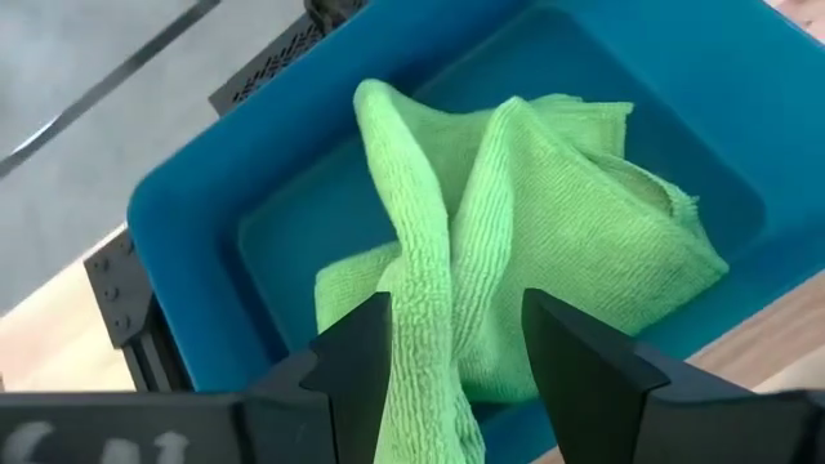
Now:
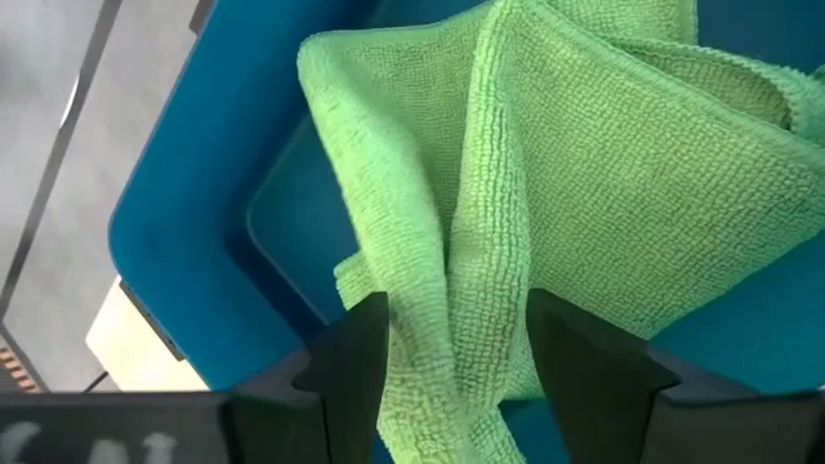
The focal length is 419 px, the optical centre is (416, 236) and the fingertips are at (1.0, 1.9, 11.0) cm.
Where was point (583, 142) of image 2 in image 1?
[543, 204]
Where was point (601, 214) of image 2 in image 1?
[549, 256]
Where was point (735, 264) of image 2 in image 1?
[635, 307]
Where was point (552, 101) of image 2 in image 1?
[527, 173]
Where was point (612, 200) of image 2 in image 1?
[558, 247]
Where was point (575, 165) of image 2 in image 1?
[536, 219]
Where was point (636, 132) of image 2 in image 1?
[580, 203]
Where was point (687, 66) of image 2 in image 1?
[616, 172]
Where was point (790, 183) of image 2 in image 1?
[672, 251]
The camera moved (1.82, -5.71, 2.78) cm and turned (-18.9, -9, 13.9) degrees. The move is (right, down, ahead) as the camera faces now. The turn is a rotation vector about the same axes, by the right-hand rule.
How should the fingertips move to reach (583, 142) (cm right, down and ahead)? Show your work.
Match in image 1: (543, 204)
Lens distortion: small
Without the rotation = (543, 204) rotated by (18.9, 9, -13.9) degrees = (604, 4)
Parallax in y = 4 − 142 = -138 px
Pixels from centre = 4 − 236 = -232 px
Depth = (focal length × move down − pixels from centre × move ahead) ÷ parallax = (419 × (-5.71) − (-232) × 2.78) ÷ (-138) = (-2392.49 − (-644.96)) ÷ (-138) = -1747.53 ÷ (-138) = 12.7 cm
Right of the camera = (x − centre x) × depth ÷ focal length = (583 − 416) × 12.7 ÷ 419 = 5.1 cm
Down from the camera = (y − centre y) × depth ÷ focal length = (142 − 236) × 12.7 ÷ 419 = -2.8 cm
Offset = (right, down, depth) − fingertips = (5.1, -2.8, 12.7) − (1.0, 1.9, 11.0) = (4.1, -4.7, 1.7) cm
Is that point where the fingertips would close? no
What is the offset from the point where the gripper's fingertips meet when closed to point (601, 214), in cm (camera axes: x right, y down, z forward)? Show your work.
Match in image 1: (549, 256)
Lens distortion: small
Without the rotation = (549, 256) rotated by (18.9, 9, -13.9) degrees = (619, 66)
Parallax in y = 66 − 214 = -148 px
Pixels from centre = 66 − 236 = -170 px
Depth = (focal length × move down − pixels from centre × move ahead) ÷ parallax = (419 × (-5.71) − (-170) × 2.78) ÷ (-148) = (-2392.49 − (-472.6)) ÷ (-148) = -1919.89 ÷ (-148) = 13.0 cm
Right of the camera = (x − centre x) × depth ÷ focal length = (601 − 416) × 13.0 ÷ 419 = 5.7 cm
Down from the camera = (y − centre y) × depth ÷ focal length = (214 − 236) × 13.0 ÷ 419 = -0.7 cm
Offset = (right, down, depth) − fingertips = (5.7, -0.7, 13.0) − (1.0, 1.9, 11.0) = (4.7, -2.6, 2.0) cm
Is that point where the fingertips would close? no
